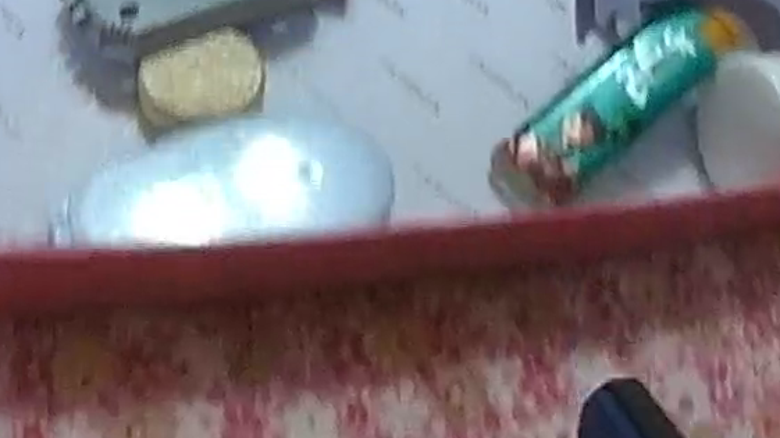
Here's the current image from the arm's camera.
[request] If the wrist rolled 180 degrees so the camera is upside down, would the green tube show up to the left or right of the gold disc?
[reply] left
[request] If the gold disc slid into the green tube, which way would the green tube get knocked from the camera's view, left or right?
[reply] right
